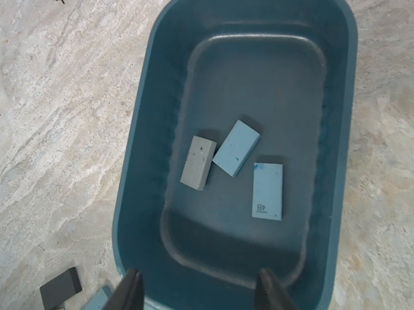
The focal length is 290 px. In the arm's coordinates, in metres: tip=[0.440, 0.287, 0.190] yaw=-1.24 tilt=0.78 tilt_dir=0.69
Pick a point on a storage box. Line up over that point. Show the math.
Storage box: at (339, 151)
Where the gripper would land: (266, 235)
Offset right in the image ≈ 0.058 m
Offset up in the image ≈ 0.055 m
Image right, in the arm's axes = (cos(yaw), sin(yaw)) = (cos(-1.24), sin(-1.24)) = (0.325, -0.946)
Image up, in the arm's axes = (-sin(yaw), cos(yaw)) = (0.946, 0.325)
Move = offset right × image right + offset up × image up = 0.058 × (0.325, -0.946) + 0.055 × (0.946, 0.325) = (0.071, -0.037) m
New position = tip + move = (0.440, 0.287) + (0.071, -0.037) = (0.511, 0.250) m
Length of the move = √(0.071² + (-0.037)²) = 0.080 m
Lined up to begin with (within 0.02 m)? 0.080 ≥ 0.02, so no
